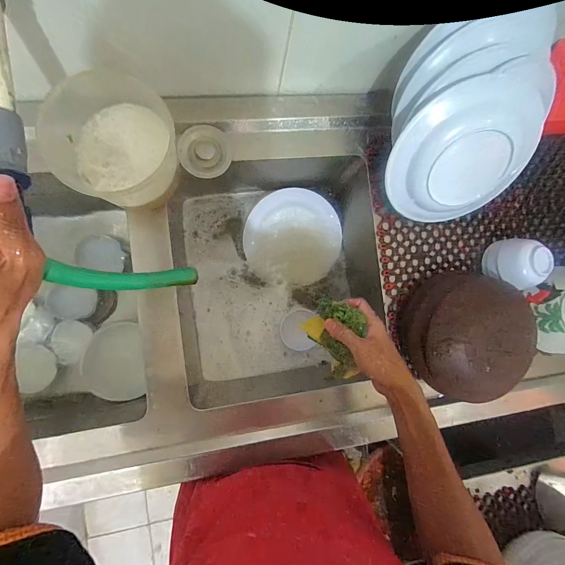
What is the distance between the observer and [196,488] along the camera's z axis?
48.2 cm

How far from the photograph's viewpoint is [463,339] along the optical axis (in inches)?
18.43

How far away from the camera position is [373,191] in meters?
0.562

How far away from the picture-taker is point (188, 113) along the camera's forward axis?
0.493 m

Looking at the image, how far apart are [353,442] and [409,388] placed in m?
0.201

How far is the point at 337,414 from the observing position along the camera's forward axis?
542 millimetres

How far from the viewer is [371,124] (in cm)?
55.0

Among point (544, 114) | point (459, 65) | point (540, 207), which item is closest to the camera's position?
point (459, 65)

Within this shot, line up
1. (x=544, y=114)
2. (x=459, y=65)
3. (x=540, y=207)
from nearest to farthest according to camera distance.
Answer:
(x=459, y=65), (x=544, y=114), (x=540, y=207)

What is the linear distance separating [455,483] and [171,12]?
658 millimetres

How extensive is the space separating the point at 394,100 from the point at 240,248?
405 mm

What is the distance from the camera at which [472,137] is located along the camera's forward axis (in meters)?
0.431

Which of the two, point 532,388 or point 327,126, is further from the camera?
point 532,388

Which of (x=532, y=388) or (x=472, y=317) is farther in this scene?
(x=532, y=388)

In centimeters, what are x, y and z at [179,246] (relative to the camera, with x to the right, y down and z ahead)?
(-22.5, -7.8, 68.4)

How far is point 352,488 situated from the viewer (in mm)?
471

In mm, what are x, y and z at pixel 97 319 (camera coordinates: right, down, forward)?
(-404, 81, 686)

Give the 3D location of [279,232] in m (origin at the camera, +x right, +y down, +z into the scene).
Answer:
(-0.008, -0.115, 0.717)

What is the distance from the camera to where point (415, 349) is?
20.44 inches

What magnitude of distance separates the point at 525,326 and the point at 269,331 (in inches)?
18.18

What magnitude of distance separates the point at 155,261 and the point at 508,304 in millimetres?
543

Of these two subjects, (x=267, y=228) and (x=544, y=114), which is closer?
(x=544, y=114)

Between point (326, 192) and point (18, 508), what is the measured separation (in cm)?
68.8
